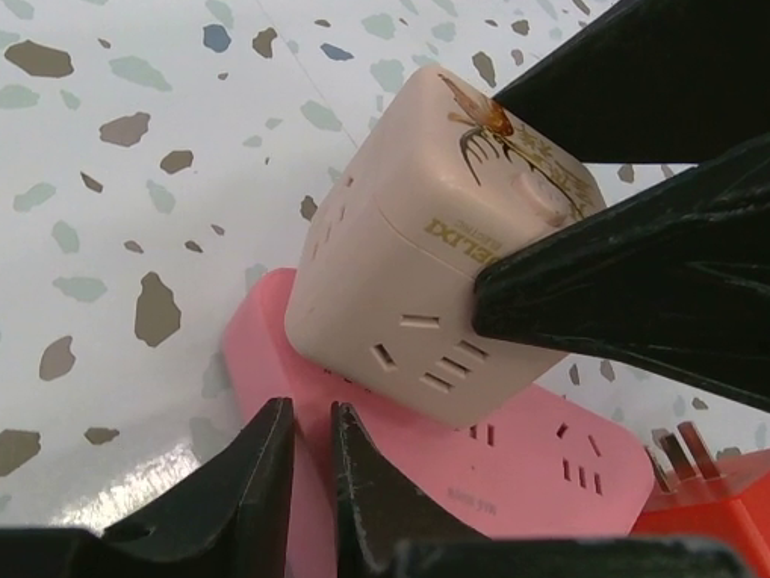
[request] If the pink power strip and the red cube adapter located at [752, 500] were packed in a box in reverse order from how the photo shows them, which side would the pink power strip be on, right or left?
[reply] right
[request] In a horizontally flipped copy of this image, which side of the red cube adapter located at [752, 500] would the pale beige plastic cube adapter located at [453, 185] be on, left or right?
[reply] right
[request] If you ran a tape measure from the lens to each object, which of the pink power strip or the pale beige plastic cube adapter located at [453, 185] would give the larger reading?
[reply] the pink power strip
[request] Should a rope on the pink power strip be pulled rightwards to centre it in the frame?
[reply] no
